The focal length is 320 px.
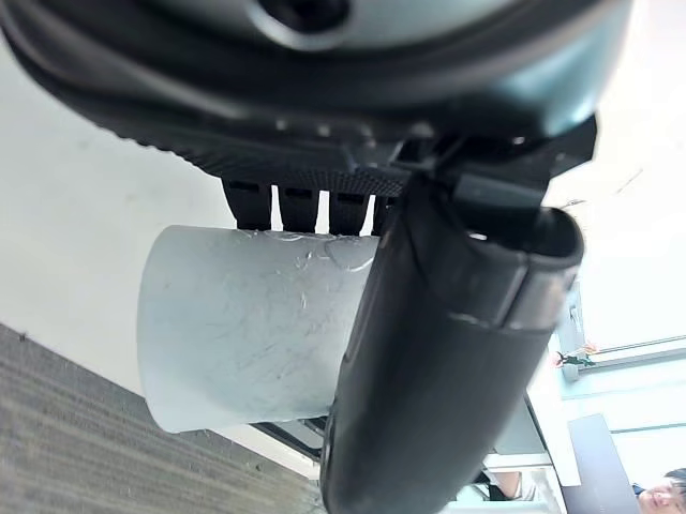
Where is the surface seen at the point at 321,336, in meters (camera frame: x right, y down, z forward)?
(-0.011, 0.020, 0.098)

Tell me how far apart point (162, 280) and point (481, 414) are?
0.091 m

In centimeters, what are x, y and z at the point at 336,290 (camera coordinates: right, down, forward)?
(-0.7, 0.7, 10.2)

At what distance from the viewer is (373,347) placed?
5.7cm

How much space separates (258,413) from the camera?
10.0cm

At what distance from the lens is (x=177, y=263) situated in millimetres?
99

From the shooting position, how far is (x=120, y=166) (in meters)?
0.315

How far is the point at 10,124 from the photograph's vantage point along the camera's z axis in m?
0.290

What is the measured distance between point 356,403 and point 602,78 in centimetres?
6.7

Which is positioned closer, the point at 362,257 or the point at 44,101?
the point at 362,257

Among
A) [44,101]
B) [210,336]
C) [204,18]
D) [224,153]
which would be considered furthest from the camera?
[44,101]

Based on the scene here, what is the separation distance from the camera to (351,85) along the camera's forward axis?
0.045 m

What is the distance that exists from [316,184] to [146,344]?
68mm

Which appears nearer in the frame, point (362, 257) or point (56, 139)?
point (362, 257)

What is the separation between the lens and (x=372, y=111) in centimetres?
4.7

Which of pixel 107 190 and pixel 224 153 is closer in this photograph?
pixel 224 153

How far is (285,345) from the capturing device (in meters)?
0.097

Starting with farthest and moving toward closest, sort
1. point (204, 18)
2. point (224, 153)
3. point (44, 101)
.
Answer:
point (44, 101) > point (224, 153) > point (204, 18)

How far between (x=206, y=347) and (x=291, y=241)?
43mm

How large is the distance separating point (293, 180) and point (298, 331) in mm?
44

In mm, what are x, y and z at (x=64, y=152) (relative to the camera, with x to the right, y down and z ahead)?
(-278, -111, 309)

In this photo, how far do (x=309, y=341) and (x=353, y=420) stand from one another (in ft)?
0.124

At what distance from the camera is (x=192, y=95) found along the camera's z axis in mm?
45
